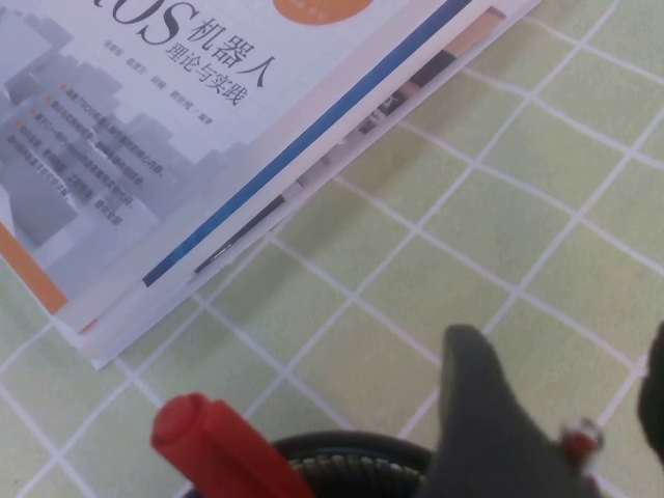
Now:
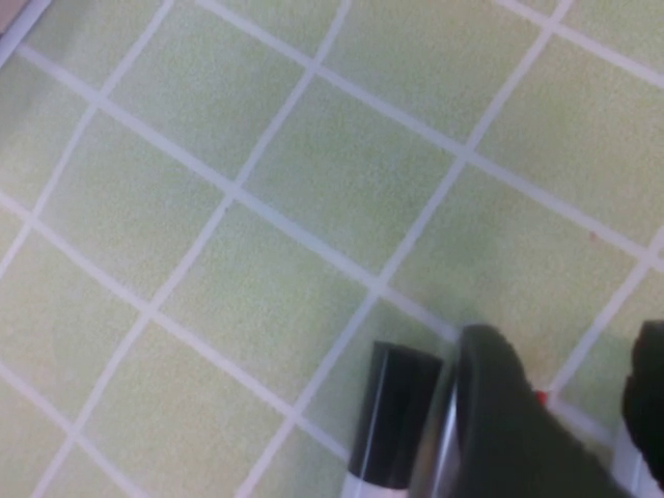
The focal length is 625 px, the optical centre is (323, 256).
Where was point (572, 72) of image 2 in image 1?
out of view
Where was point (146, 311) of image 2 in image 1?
[570, 220]
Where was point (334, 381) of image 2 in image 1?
out of view
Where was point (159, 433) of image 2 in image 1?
[588, 296]
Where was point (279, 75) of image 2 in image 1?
[658, 92]
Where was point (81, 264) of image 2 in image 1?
[515, 190]
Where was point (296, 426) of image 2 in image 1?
out of view
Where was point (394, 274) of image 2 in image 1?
out of view
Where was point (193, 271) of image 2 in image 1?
[606, 197]
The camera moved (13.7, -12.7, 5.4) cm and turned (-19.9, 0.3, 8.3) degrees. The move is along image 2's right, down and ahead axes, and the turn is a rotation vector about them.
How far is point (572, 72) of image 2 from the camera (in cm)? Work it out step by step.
In image 1: out of view, so can't triangulate
Estimated depth ≈ 15.9 cm
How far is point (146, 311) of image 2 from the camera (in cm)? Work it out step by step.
In image 1: (570, 220)
Lens distortion: small
With the camera's turn undone = (570, 220) rotated by (19.9, -0.3, -8.3) degrees = (565, -51)
Parallax in x = 565 − 146 = 419 px
Pixels from centre = 565 − 323 = 242 px
Depth = (focal length × move right − pixels from centre × move ahead) ÷ parallax = (625 × 13.7 − 242 × 5.4) ÷ 419 = (8562.5 − 1306.8) ÷ 419 = 7255.7 ÷ 419 = 17.3 cm
